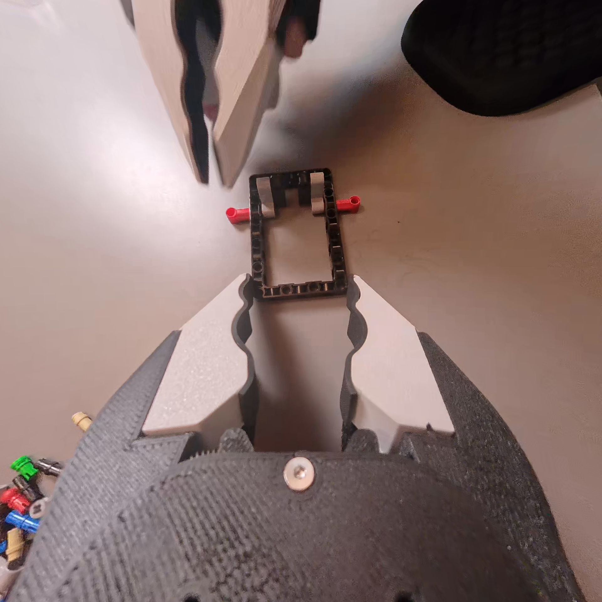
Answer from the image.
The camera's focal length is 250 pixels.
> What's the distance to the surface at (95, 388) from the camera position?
Around 142 mm.
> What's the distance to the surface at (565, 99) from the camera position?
Around 191 mm.
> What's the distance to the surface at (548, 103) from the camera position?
Around 190 mm.
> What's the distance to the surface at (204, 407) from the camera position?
Around 66 mm.
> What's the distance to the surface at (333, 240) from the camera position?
Around 158 mm.
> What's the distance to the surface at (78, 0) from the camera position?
Around 243 mm.
